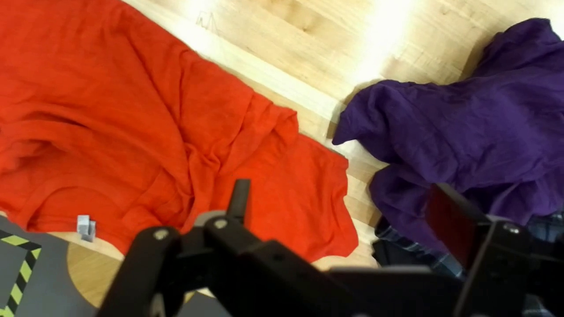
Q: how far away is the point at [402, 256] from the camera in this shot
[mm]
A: 454
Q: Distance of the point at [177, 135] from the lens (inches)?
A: 15.5
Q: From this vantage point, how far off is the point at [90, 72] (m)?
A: 0.385
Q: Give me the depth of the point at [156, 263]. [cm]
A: 9.1
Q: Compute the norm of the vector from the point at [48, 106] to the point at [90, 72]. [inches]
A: 2.5
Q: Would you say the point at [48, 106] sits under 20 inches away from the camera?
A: Yes.
